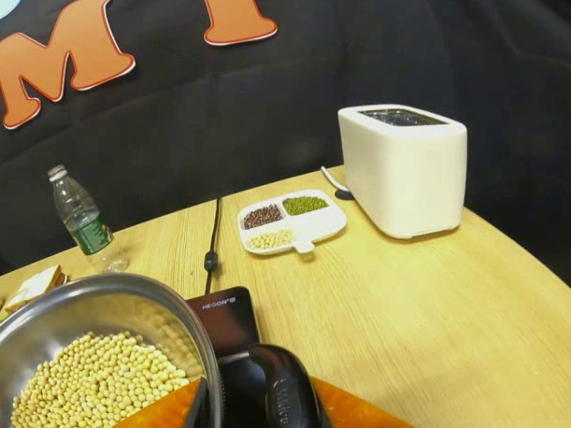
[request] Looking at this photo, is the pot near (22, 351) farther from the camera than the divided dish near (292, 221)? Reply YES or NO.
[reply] NO.
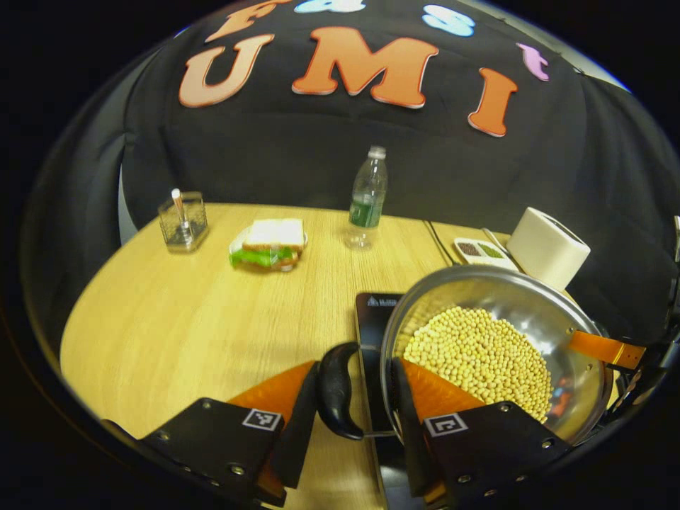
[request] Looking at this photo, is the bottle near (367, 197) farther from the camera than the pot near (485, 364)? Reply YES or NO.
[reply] YES.
